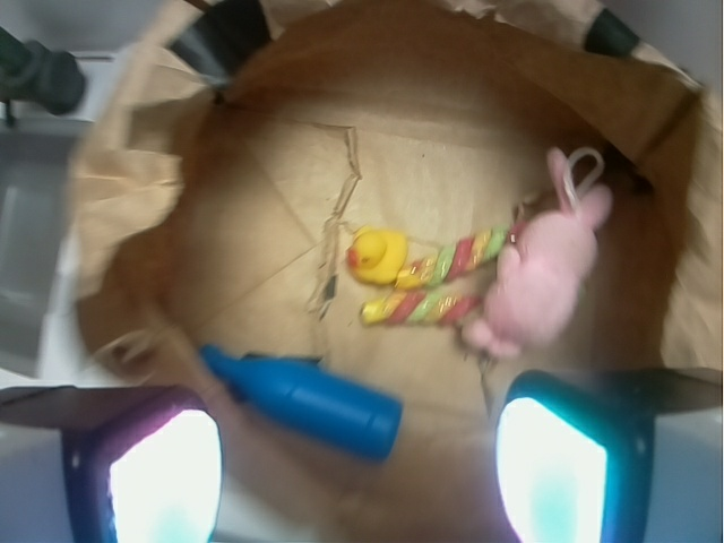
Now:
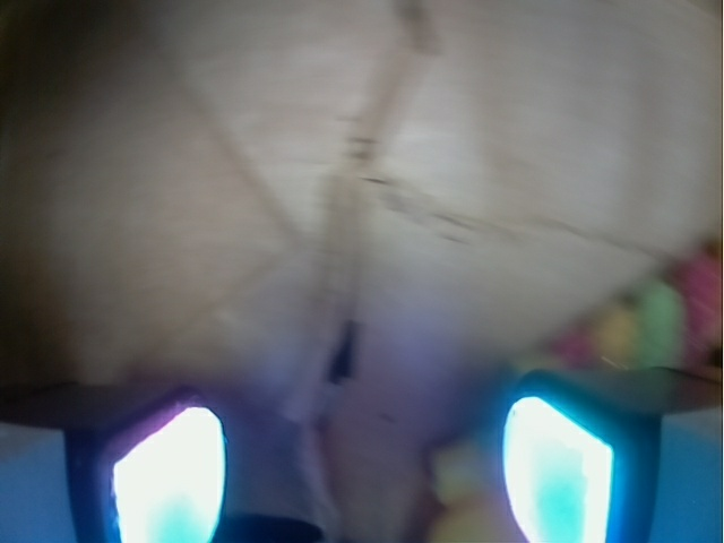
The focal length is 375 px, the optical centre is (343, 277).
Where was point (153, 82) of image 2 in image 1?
[235, 187]
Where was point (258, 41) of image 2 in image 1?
[275, 173]
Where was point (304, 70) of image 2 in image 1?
[292, 183]
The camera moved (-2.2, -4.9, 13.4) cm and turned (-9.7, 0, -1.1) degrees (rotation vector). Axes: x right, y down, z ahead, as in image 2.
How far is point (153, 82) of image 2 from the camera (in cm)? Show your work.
Same point in image 1: (235, 187)
Lens distortion: too large to triangulate
Depth ≈ 8.2 cm
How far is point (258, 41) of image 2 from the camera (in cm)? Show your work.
Same point in image 1: (275, 173)
Lens distortion: too large to triangulate
Depth ≈ 8.1 cm
